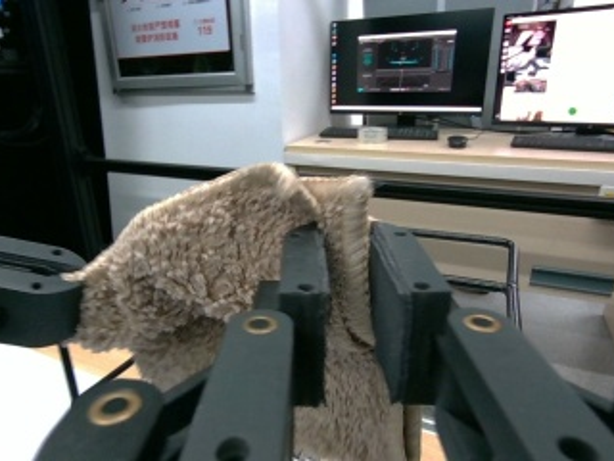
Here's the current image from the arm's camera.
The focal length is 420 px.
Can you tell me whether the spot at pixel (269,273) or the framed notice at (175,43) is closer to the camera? the spot at pixel (269,273)
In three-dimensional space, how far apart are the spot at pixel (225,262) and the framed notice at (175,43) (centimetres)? approx. 155.1 centimetres
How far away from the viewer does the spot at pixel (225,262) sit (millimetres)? approx. 124 millimetres
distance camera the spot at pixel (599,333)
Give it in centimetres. approx. 157.6 centimetres
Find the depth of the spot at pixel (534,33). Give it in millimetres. approx. 1342 millimetres
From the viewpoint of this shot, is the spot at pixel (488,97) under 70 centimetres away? no
